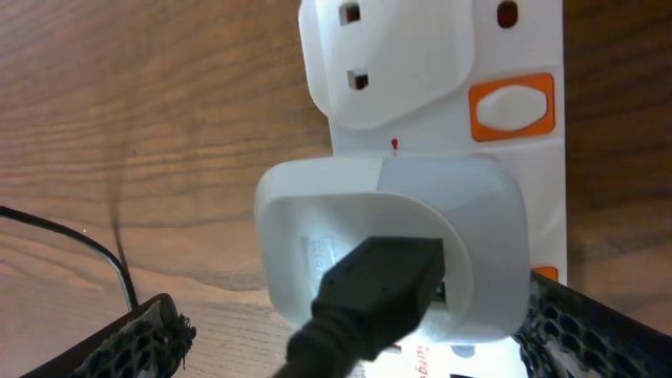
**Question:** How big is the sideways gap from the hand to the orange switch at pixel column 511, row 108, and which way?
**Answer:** right by 4.7 centimetres

